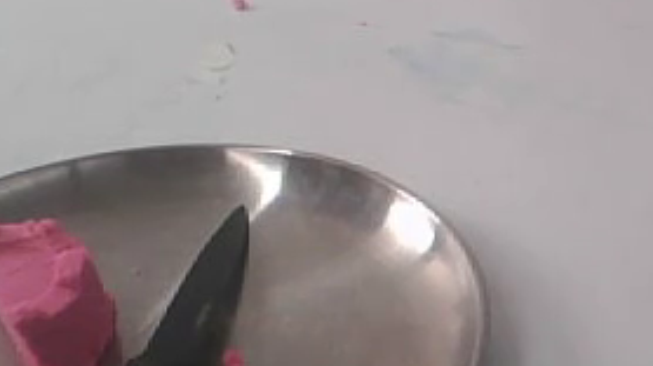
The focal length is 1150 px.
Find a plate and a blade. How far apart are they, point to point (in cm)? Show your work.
Plate: pixel (358, 329), depth ≈ 41.8 cm
Blade: pixel (196, 317), depth ≈ 41.4 cm
Offset across the image ≈ 5.8 cm
Depth offset = 41.8 − 41.4 = 0.4 cm
Total distance = √(offset across the image² + depth offset²) = √(5.8² + 0.4²) = 5.8 cm
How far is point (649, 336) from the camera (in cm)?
41.8
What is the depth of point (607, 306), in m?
0.434
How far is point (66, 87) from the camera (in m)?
0.623
